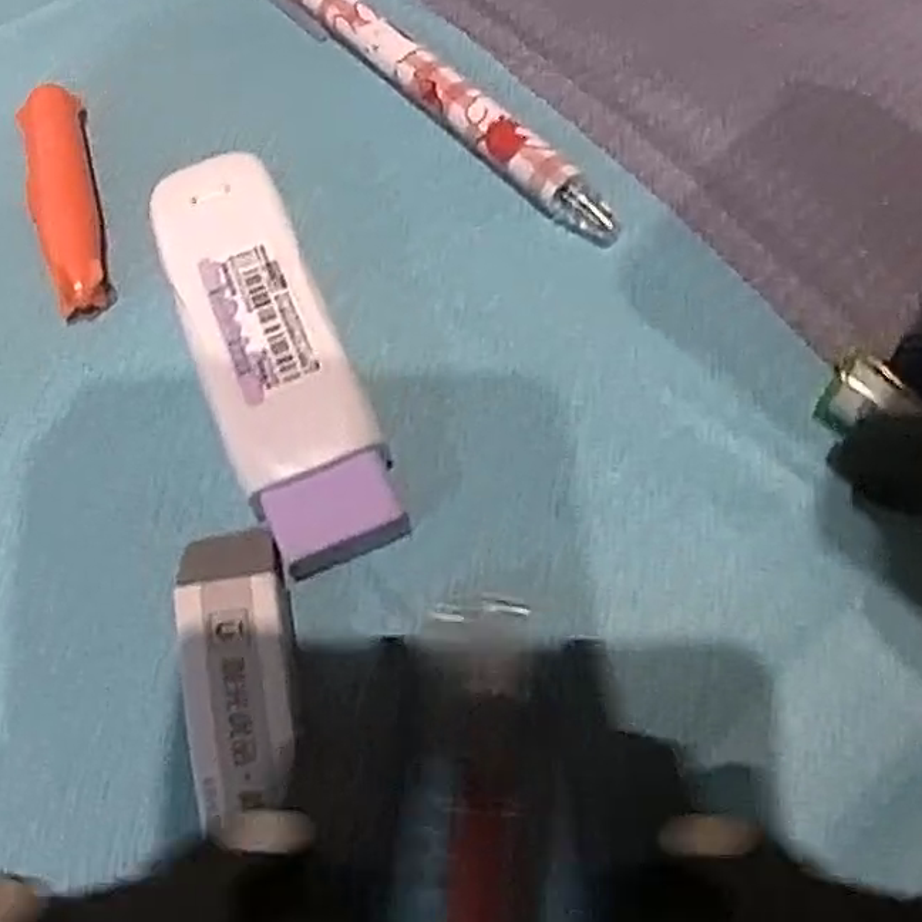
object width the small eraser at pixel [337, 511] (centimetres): 1.9
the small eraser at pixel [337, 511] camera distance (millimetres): 126
